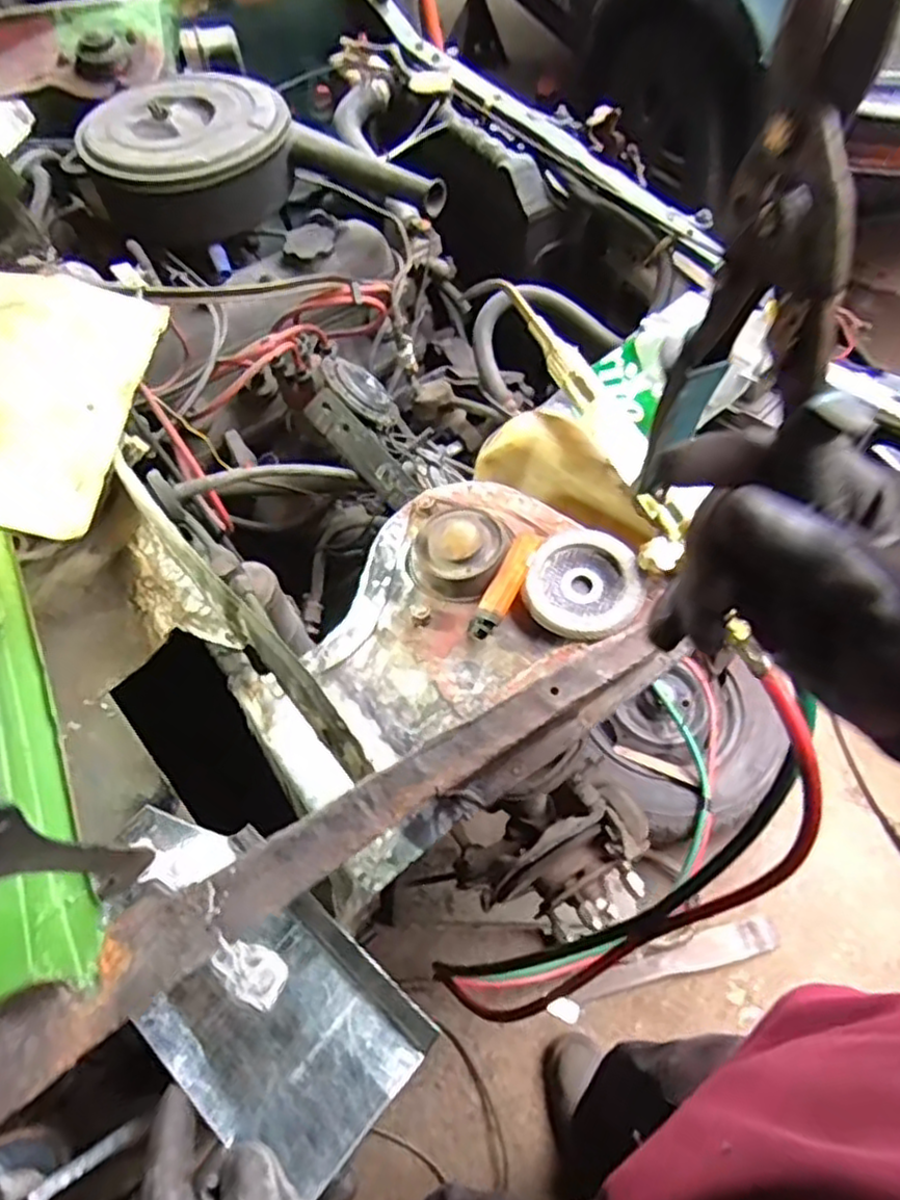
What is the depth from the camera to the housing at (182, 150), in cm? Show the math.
Edge pixels: (75, 150), (289, 150)
True span across the view ~ 25.9 cm
Span in the image = 289 - 75 = 214 px
Focal length ~ 730 px
Depth = focal length * true span / span in the image = 730 * 25.9 / 214 = 88.4 cm
